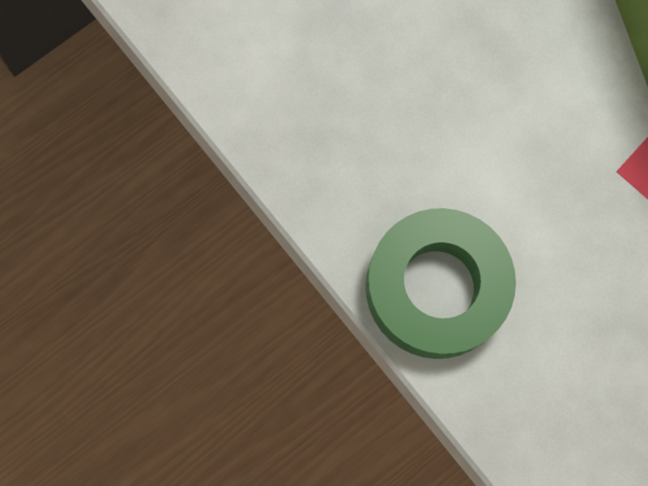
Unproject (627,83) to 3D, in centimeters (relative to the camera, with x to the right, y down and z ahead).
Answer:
(13.6, -7.1, 54.0)

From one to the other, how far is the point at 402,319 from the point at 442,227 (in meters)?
0.043

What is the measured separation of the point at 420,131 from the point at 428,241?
57 mm

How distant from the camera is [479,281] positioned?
0.502 metres

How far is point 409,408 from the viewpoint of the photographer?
1.300 m

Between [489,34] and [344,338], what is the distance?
79.7 centimetres

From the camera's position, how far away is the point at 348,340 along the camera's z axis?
1313 millimetres

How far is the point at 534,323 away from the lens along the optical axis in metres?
0.516

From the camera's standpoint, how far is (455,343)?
0.494m

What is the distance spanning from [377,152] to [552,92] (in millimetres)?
84

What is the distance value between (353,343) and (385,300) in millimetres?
821

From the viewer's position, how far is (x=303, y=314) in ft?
4.321

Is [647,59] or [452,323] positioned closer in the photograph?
[452,323]

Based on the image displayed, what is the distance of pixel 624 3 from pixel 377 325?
0.598 ft

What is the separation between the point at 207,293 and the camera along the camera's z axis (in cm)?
131.8

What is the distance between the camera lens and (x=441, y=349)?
49.3 centimetres

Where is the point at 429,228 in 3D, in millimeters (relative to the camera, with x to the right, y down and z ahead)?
(44, -6, 503)

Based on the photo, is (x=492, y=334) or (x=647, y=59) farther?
(x=647, y=59)

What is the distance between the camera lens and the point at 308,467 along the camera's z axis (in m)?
1.283

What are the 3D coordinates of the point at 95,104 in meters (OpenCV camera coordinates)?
(-0.257, -0.155, 1.358)
